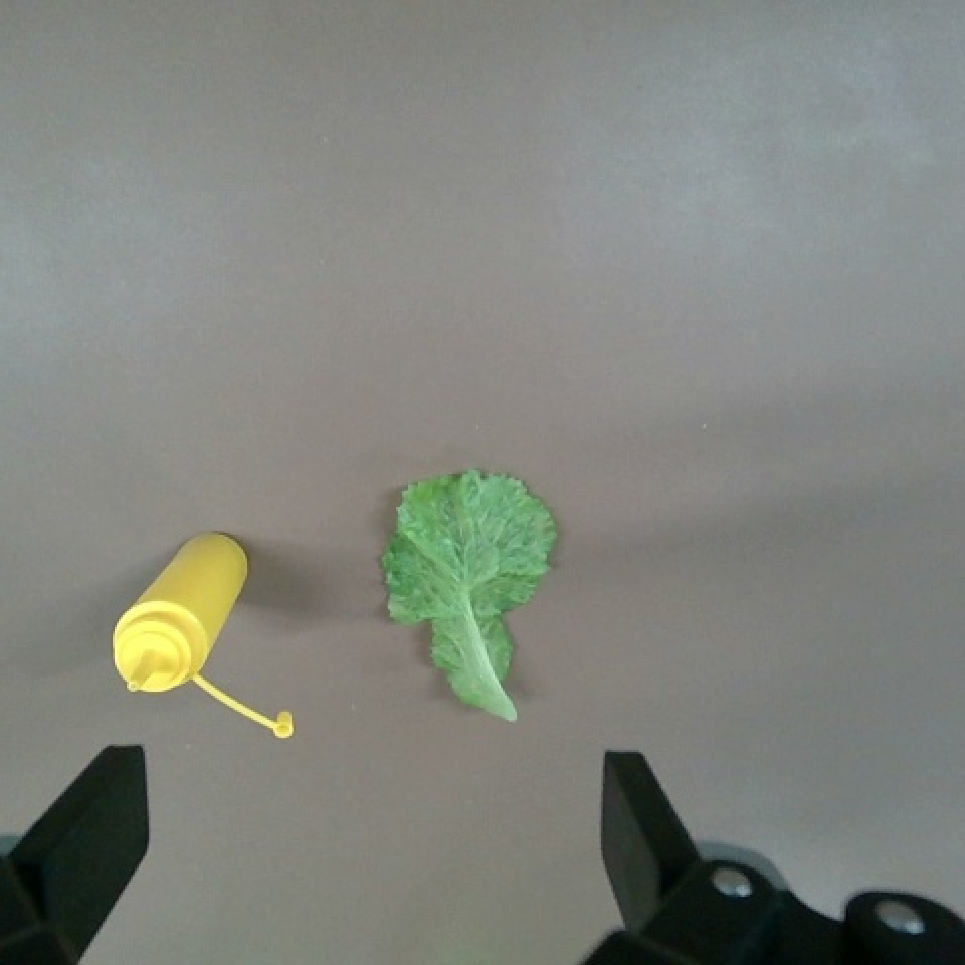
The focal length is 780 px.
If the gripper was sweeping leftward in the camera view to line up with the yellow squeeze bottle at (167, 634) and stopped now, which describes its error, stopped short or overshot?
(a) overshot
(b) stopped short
b
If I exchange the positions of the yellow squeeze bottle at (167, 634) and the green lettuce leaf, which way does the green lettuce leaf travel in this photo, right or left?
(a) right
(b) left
b
